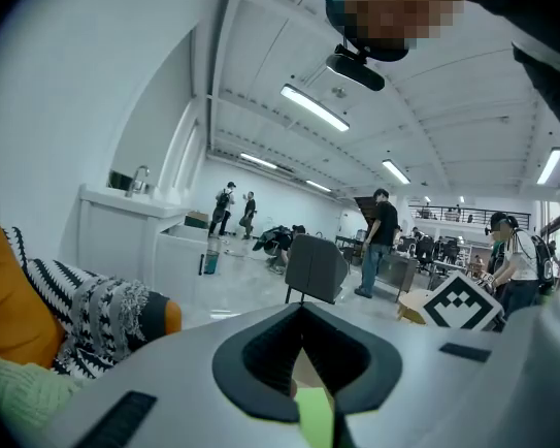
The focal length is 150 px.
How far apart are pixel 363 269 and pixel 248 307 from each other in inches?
71.08

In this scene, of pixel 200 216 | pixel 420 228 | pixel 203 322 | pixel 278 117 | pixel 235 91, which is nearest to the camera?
pixel 203 322

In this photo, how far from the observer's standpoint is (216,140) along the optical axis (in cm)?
416.4

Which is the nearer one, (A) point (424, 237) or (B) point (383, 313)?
(B) point (383, 313)

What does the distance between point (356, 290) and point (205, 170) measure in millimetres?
4979

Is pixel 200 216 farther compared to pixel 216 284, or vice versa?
pixel 200 216

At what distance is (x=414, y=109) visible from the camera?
1442 mm

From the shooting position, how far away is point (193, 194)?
4228 millimetres

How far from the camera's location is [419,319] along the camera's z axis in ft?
2.47

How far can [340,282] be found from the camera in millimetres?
957

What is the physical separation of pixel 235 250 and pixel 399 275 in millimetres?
3331

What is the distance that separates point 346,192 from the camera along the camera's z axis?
4.61 metres

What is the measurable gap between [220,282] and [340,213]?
422.0 cm

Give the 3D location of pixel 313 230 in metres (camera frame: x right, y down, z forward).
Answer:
(1.031, 0.211, 4.764)

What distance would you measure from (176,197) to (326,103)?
131.01 inches

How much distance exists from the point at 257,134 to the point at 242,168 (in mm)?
1260

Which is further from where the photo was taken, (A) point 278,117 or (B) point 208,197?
(B) point 208,197

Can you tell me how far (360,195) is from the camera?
14.663ft

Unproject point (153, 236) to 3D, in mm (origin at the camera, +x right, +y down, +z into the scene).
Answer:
(-637, 63, 670)

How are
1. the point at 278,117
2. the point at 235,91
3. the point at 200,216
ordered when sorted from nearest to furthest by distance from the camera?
the point at 235,91 < the point at 278,117 < the point at 200,216

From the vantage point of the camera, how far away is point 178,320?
389 mm

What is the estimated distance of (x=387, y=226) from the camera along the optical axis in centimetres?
195.8

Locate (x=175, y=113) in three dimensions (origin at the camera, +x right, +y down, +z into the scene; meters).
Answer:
(-1.525, -1.570, 1.738)
